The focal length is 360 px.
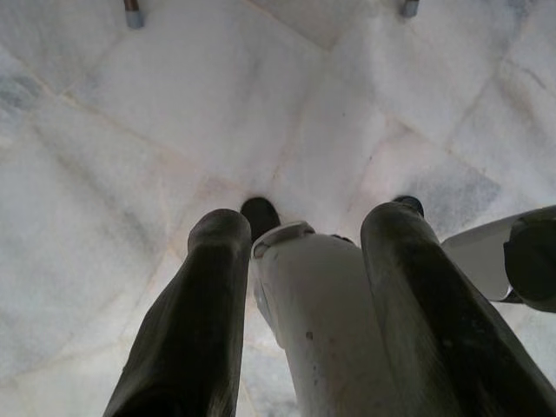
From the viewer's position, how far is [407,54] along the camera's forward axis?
2.005 ft

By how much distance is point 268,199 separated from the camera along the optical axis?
1.997ft

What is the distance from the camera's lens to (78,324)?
23.72 inches

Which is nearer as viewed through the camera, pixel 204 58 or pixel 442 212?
pixel 204 58

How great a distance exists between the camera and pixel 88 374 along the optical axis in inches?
24.10

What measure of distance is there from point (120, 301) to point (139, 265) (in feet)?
0.231

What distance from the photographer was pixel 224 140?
59.3cm

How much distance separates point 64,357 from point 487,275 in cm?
66.0

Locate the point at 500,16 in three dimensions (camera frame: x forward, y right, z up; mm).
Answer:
(625, 393, 342)

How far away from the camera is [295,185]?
0.610 metres

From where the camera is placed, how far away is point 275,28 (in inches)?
23.03

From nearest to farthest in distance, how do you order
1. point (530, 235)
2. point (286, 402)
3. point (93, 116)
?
1. point (530, 235)
2. point (93, 116)
3. point (286, 402)

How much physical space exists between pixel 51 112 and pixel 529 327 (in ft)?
3.104

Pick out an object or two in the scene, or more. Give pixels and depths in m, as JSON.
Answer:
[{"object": "marble floor", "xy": [104, 156], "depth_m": 0.580}]

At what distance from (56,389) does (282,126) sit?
596 mm

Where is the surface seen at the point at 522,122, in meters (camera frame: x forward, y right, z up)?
(0.645, 0.445, 0.159)

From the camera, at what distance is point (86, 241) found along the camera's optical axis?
1.937 feet

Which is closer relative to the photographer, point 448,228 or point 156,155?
point 156,155
